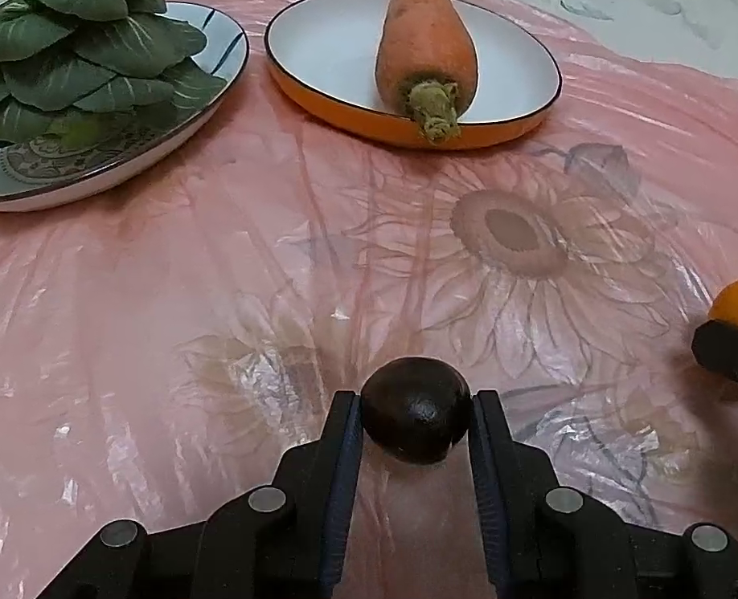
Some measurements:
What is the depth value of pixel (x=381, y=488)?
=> 13.2 centimeters
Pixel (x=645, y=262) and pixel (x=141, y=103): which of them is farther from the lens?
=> pixel (x=645, y=262)
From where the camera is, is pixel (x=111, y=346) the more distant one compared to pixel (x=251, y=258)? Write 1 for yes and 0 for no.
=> 0
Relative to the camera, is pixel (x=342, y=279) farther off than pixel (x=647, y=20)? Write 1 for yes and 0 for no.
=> 0
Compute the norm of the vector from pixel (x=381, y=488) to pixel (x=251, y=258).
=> 8.9 centimeters
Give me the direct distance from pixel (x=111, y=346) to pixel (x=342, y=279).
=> 8.1 centimeters
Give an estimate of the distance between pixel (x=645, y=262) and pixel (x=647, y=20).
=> 36.3 centimeters
